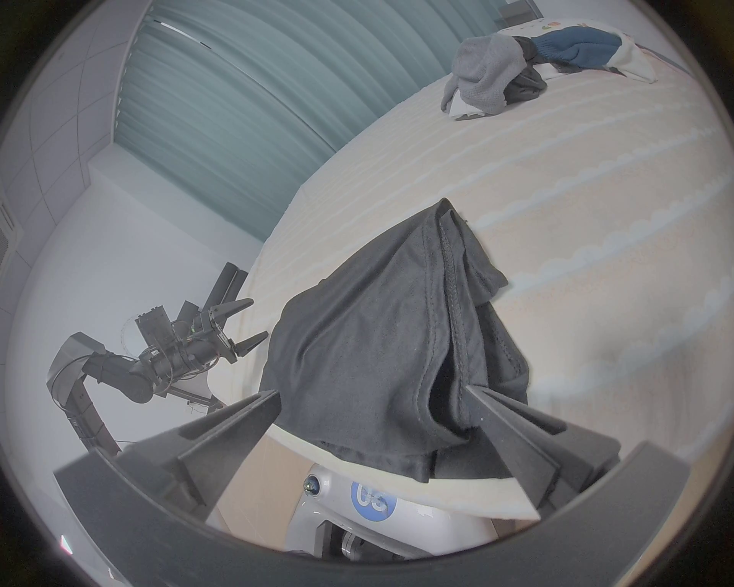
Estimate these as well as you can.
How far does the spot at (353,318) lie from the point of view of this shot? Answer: 19.7 centimeters
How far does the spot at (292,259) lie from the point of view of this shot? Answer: 50.2 centimeters
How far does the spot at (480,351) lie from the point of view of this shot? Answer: 10.5 centimeters
